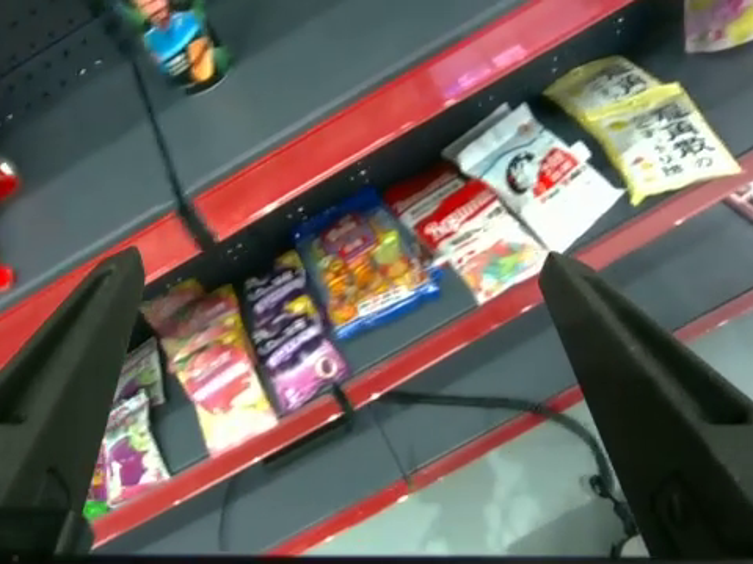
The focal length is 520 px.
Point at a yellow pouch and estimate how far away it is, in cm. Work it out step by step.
Pixel: (664, 148)
Edges: (620, 170), (704, 121)
Apparent span = √((704 − 620)² + (170 − 121)²) = 97 px
True span ≈ 13.4 cm
Depth = focal length × true span / apparent span = 520 × 13.4 / 97 = 71.8 cm
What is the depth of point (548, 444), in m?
1.076
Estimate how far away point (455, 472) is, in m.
1.099
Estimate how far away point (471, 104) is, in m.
0.843
